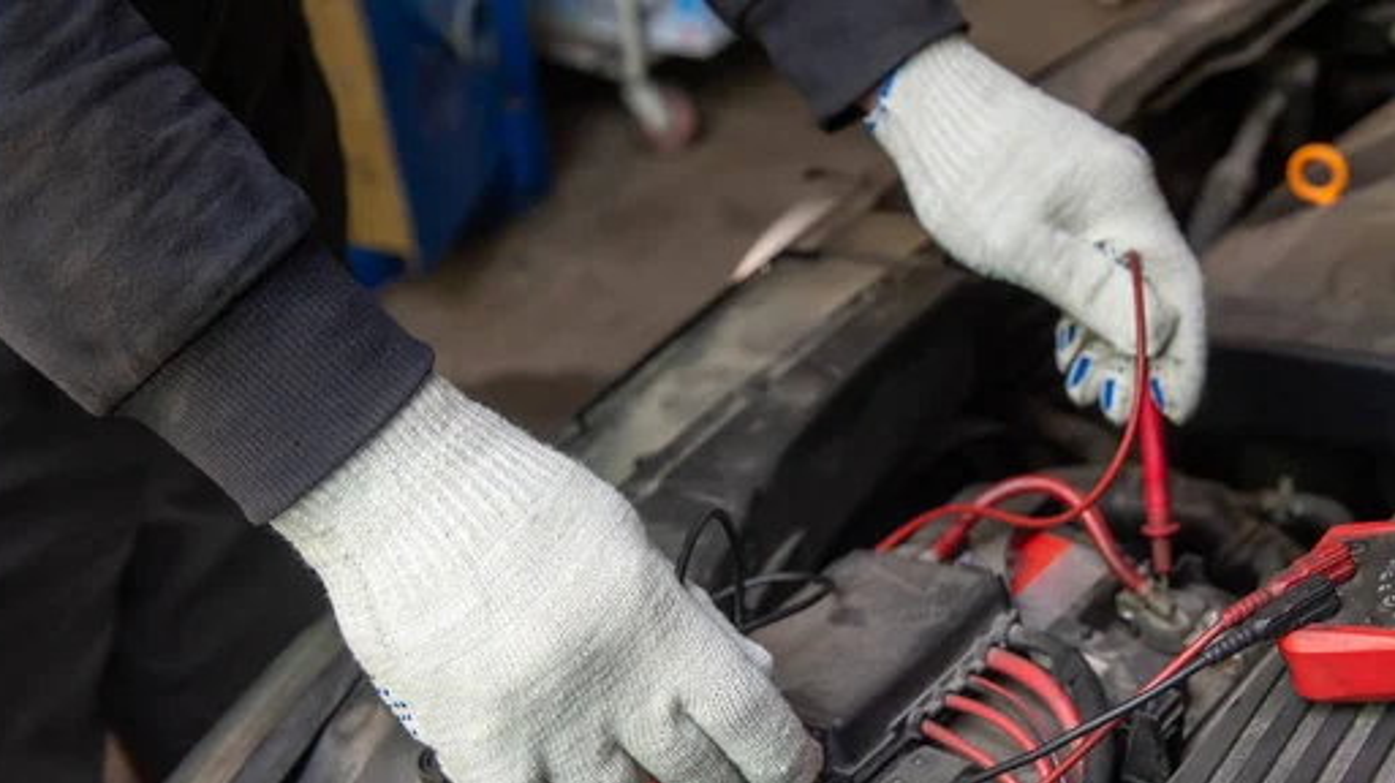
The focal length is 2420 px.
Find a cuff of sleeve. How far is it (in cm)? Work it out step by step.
Location: (284, 381)
Edges: (178, 449), (390, 316)
Apparent span = √((390 − 178)² + (449 − 316)²) = 250 px
Real span ≈ 8.6 cm
Depth = focal length × real span ÷ apparent span = 2420 × 8.6 ÷ 250 = 83.2 cm
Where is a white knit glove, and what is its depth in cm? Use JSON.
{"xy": [537, 629], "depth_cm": 81.8}
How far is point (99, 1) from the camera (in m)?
0.835
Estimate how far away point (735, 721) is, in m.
0.836
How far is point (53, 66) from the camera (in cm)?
82.2
